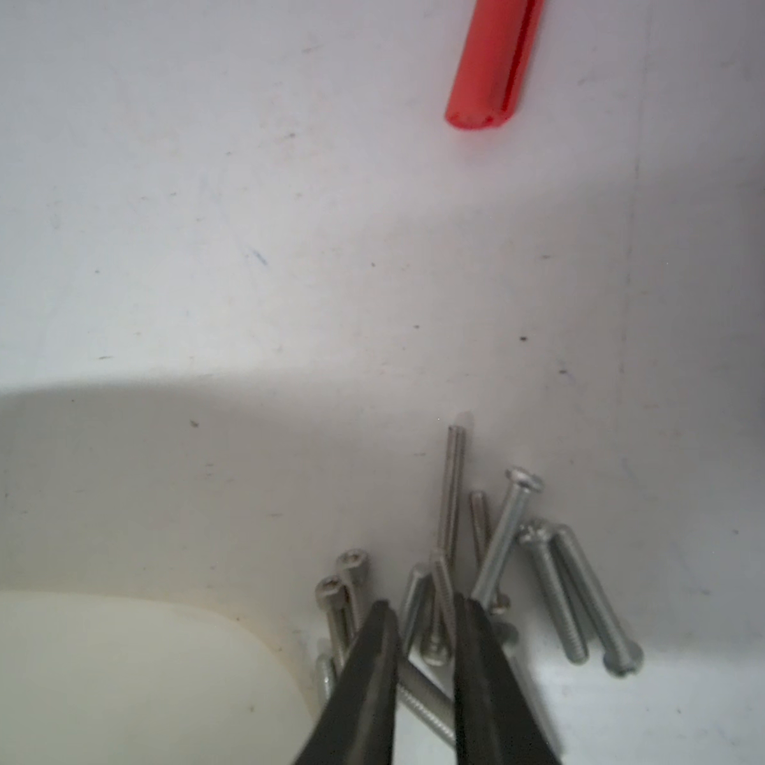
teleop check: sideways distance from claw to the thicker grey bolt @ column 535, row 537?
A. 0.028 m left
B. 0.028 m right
B
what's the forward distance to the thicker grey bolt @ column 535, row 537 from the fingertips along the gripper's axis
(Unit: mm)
14 mm.
